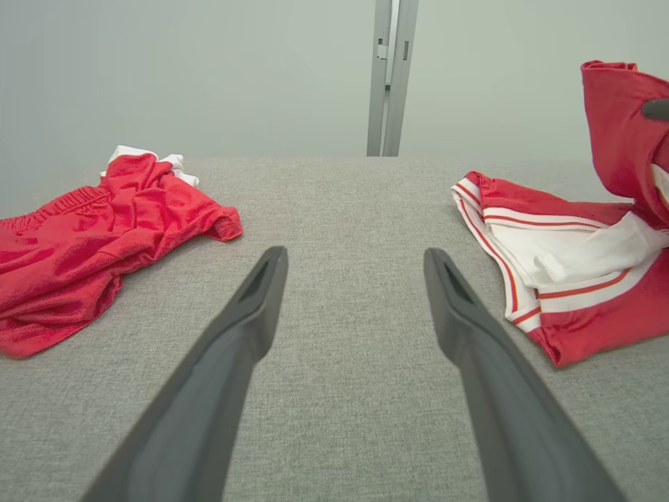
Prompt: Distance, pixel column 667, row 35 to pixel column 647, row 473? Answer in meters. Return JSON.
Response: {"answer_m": 0.992}

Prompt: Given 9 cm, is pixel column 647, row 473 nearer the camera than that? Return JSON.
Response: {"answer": false}

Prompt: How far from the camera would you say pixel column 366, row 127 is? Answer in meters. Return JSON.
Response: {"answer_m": 0.788}

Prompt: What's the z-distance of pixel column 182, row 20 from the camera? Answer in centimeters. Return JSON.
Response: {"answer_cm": 64.4}

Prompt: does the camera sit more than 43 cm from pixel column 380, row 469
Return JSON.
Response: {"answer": false}

